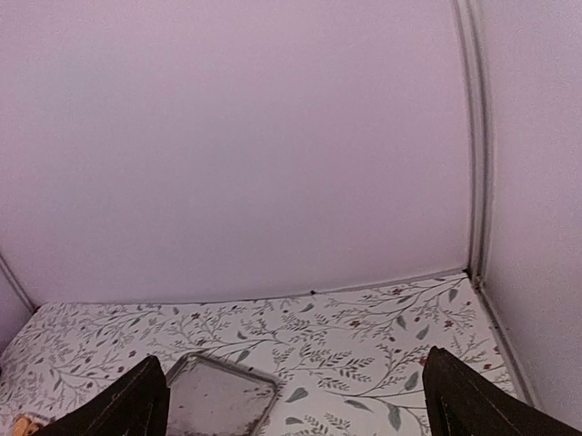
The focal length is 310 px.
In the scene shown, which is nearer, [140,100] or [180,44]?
[180,44]

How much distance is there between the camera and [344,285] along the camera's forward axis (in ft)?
1.798

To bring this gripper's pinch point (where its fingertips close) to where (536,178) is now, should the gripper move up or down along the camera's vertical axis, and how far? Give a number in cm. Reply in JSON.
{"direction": "up", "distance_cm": 9.6}

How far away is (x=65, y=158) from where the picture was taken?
483 millimetres

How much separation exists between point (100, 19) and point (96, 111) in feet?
0.517

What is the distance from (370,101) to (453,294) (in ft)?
1.062

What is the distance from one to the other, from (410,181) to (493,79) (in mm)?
197

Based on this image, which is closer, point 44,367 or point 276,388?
point 276,388

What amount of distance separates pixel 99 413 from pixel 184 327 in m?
0.521

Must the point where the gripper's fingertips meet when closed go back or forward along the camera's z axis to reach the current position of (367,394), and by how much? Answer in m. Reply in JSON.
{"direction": "forward", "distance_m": 0.244}

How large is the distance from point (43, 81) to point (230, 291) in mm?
552

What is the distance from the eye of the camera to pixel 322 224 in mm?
493

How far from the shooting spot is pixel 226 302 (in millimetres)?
569

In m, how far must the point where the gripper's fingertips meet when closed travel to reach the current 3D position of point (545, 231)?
0.345

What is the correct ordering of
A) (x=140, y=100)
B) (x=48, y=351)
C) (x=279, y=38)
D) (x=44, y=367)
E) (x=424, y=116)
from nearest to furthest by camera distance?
(x=279, y=38) < (x=424, y=116) < (x=140, y=100) < (x=44, y=367) < (x=48, y=351)

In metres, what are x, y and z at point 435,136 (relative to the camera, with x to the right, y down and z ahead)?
(0.207, -0.116, 0.408)

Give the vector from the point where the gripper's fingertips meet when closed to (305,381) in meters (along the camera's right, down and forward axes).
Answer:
(0.016, 0.171, 0.287)

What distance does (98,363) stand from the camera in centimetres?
47.1

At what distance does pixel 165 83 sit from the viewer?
408mm

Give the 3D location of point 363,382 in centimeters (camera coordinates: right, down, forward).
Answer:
(9.2, 21.6, 35.6)

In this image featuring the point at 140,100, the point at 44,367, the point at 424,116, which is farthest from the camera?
the point at 44,367

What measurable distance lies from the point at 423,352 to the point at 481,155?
295mm

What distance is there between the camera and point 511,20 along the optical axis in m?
0.239

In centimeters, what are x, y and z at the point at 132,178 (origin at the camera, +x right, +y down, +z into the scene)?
(-27.9, -6.6, 48.9)

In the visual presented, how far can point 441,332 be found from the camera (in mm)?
386

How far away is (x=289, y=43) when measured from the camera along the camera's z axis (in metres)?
0.370
